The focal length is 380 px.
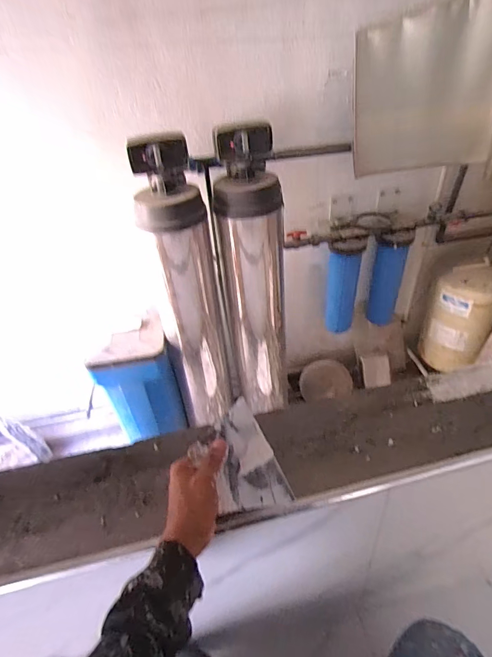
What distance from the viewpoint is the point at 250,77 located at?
1636 mm

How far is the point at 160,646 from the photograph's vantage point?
0.344 meters

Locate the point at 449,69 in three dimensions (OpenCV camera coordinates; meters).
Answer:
(0.840, -1.064, 1.568)

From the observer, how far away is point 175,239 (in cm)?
150.3

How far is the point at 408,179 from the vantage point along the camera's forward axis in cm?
199.5

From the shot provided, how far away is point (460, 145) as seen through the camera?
1.733 meters

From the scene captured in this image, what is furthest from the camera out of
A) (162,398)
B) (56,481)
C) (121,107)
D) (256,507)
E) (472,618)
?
(162,398)

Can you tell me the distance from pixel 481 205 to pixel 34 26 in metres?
2.313

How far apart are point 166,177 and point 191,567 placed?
4.226 feet

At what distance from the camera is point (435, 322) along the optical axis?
2.287 meters

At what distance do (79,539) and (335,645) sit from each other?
618mm

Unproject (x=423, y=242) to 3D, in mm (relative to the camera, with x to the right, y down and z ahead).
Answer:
(1044, -507, 2239)

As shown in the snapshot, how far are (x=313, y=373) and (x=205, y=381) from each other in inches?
33.56

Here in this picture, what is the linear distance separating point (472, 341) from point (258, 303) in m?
1.283

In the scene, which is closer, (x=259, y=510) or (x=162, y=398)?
(x=259, y=510)

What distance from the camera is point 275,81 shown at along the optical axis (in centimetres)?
165.7

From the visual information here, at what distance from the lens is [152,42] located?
1504mm

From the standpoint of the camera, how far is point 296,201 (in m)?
2.004

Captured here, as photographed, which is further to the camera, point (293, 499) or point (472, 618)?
point (472, 618)

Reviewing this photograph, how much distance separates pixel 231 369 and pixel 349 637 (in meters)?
1.379

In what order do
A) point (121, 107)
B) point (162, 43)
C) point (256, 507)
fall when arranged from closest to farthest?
point (256, 507) → point (162, 43) → point (121, 107)

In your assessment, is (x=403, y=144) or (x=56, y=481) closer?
(x=56, y=481)

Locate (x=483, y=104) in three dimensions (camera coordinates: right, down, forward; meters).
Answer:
(1.027, -0.971, 1.649)
